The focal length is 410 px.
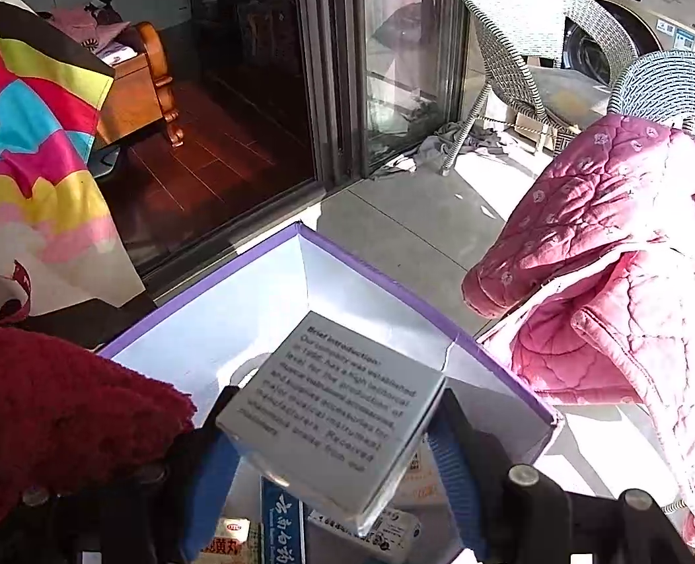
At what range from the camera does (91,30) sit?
1202 millimetres

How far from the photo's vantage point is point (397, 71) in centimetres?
124.7

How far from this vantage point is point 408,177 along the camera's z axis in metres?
1.287

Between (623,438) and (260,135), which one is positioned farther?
(260,135)

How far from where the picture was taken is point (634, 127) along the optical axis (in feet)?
1.335

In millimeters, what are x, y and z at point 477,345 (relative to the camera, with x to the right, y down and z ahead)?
(83, 39, 247)

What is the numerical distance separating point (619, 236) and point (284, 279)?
370mm

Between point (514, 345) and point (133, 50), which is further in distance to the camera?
point (133, 50)

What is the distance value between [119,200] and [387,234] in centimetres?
98.4

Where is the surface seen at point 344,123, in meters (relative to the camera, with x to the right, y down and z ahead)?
(-0.007, -0.457, 1.117)

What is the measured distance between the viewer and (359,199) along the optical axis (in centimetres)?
122.2

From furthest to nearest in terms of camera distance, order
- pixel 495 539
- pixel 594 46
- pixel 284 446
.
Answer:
pixel 594 46, pixel 284 446, pixel 495 539

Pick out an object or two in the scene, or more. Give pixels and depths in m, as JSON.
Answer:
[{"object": "purple-edged box", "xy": [214, 306], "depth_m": 0.292}, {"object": "white printed box", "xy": [333, 405], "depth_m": 0.093}, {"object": "pink quilted coat", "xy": [683, 293], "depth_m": 0.359}, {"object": "blue toothpaste carton", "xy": [285, 557], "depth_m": 0.225}]

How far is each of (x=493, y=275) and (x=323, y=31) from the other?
0.770 m

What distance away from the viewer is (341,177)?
124.3 centimetres

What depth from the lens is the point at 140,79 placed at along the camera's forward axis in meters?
1.224

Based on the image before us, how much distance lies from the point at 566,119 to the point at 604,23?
1.573 ft

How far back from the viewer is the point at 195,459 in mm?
79
